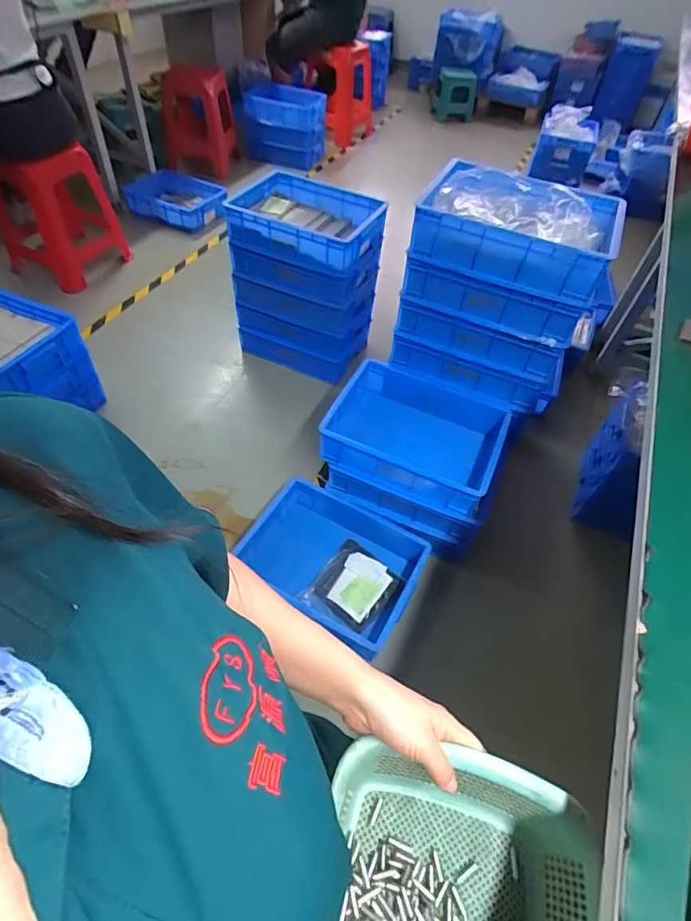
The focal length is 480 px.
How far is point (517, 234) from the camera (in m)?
0.964
